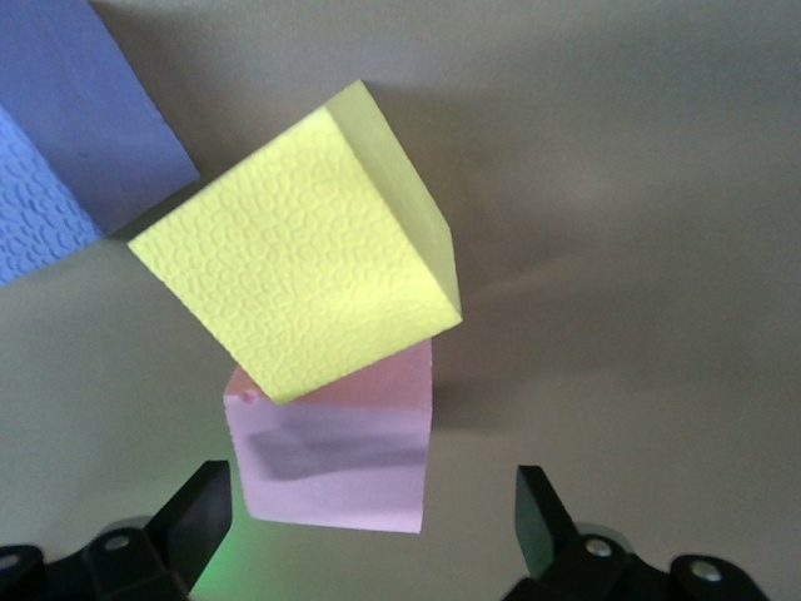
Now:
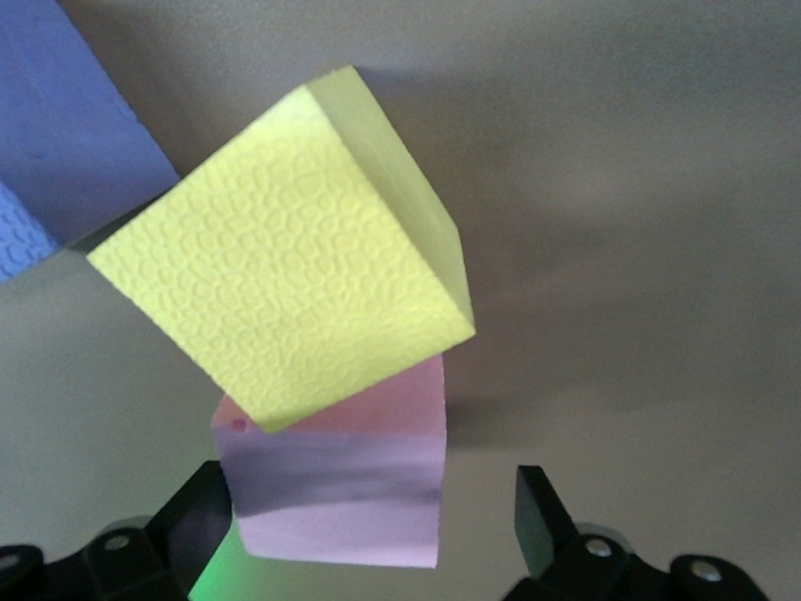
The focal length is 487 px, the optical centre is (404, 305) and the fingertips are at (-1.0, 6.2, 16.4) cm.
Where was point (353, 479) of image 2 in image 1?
[348, 449]
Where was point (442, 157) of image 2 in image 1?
[438, 164]
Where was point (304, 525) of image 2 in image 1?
[303, 490]
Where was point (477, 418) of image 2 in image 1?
[462, 399]
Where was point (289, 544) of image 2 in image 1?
[289, 507]
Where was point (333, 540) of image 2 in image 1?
[328, 505]
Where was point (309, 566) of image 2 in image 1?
[306, 529]
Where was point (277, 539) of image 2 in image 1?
[278, 502]
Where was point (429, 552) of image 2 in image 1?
[414, 518]
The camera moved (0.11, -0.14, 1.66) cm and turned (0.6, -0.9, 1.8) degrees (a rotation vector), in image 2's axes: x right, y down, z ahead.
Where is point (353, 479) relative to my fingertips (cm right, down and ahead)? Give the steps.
Same point in image 1: (348, 449)
Lens distortion: small
Without the rotation = (348, 449) rotated by (-0.6, 0.9, -1.8) degrees = (360, 456)
Disparity in y = 456 - 479 = -23 px
Pixels from centre = 456 - 305 = 151 px
Depth = (focal length * move down - pixels from centre * move ahead) / disparity = (487 * (-0.14) - 151 * 1.66) / (-23) = (-68.18 - 250.66) / (-23) = -318.84 / (-23) = 13.9 cm
Right of the camera = (x - centre x) * depth / focal length = (353 - 404) * 13.9 / 487 = -1.5 cm
Down from the camera = (y - centre y) * depth / focal length = (479 - 305) * 13.9 / 487 = 5.0 cm
Offset = (right, down, depth) - fingertips = (-1.5, 5.0, 13.9) - (-1.0, 6.2, 16.4) = (-0.5, -1.2, -2.5) cm
Between the fingers? maybe
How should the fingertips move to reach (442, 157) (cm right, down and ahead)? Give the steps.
Same point in image 1: (438, 164)
Lens distortion: small, but there's too little parallax to triangulate reliably
Depth by eye ≈ 14.8 cm
Right of the camera = (x - centre x) * depth / focal length = (442 - 404) * 14.8 / 487 = 1.2 cm
Down from the camera = (y - centre y) * depth / focal length = (157 - 305) * 14.8 / 487 = -4.5 cm
Offset = (right, down, depth) - fingertips = (1.2, -4.5, 14.8) - (-1.0, 6.2, 16.4) = (2.2, -10.7, -1.6) cm
Between the fingers? no
